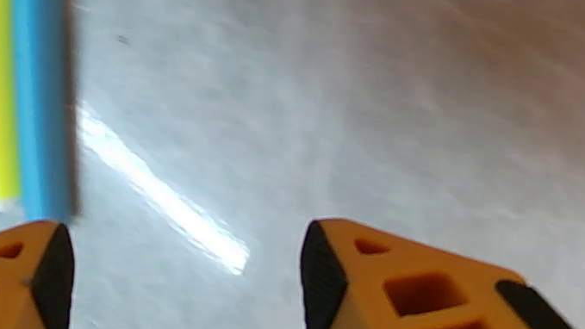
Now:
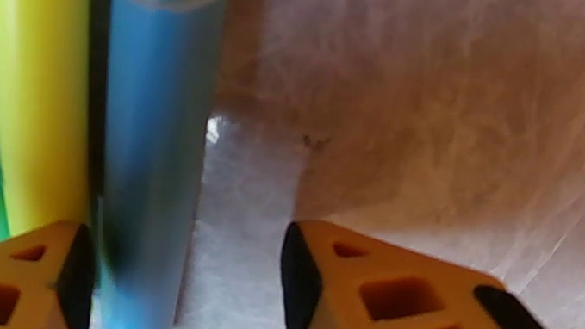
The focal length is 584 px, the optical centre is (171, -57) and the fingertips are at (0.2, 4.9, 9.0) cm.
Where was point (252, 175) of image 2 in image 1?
[94, 64]
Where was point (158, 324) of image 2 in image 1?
[54, 193]
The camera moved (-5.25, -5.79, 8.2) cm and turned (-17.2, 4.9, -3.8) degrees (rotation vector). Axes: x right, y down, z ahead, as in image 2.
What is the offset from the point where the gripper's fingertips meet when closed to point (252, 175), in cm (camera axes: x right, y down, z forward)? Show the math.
Match in image 1: (94, 64)
Lens distortion: small
Corrected for the turn = (94, 64) rotated by (17.2, -4.9, 3.8) degrees = (42, -120)
Shift in y = -120 - 175 = -295 px
Pixels from centre = -120 - (-57) = -63 px
Depth = (focal length * move down - pixels from centre * move ahead) / shift = (584 * (-5.79) - (-63) * 8.2) / (-295) = (-3381.36 - (-516.6)) / (-295) = -2864.76 / (-295) = 9.7 cm
Right of the camera ≈ 1.5 cm
Down from the camera ≈ 4.1 cm
From the fingertips = (right, down, depth) - fingertips = (1.5, 4.1, 9.7) - (0.2, 4.9, 9.0) = (1.3, -0.8, 0.7) cm
Is that point where the fingertips would close? maybe
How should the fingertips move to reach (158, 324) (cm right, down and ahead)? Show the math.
Match in image 1: (54, 193)
Lens distortion: too large to triangulate
Estimated depth ≈ 9.6 cm
Right of the camera ≈ -0.3 cm
Down from the camera ≈ 7.6 cm
From the fingertips = (right, down, depth) - fingertips = (-0.3, 7.6, 9.6) - (0.2, 4.9, 9.0) = (-0.5, 2.7, 0.6) cm
Is that point where the fingertips would close? no
